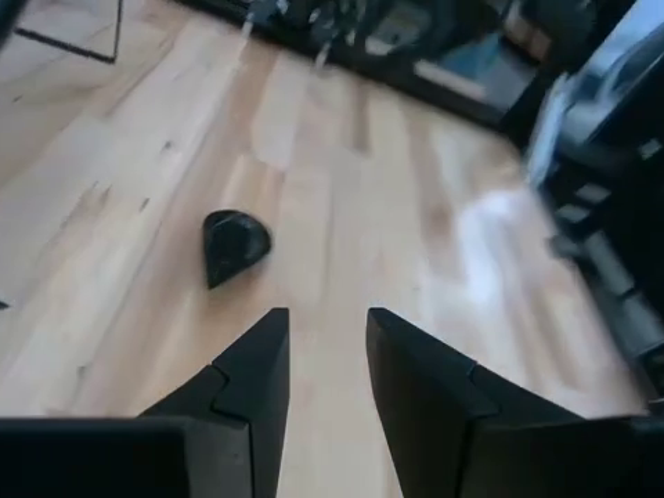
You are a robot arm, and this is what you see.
**How far back is point (x=292, y=216) relative to point (x=446, y=371), as seen by the camera?**
293 mm

**Need depth of point (x=289, y=235) from the camera.**
348 mm

**how far between point (x=446, y=371) and point (x=228, y=275)**
229 mm

**Along the viewing direction, how far away is point (x=206, y=177)?**
356 mm

**Point (x=33, y=82) — depth?**
353 mm

**Work out whether point (x=228, y=275) or point (x=17, y=336) is the more distant one.**
Point (x=228, y=275)

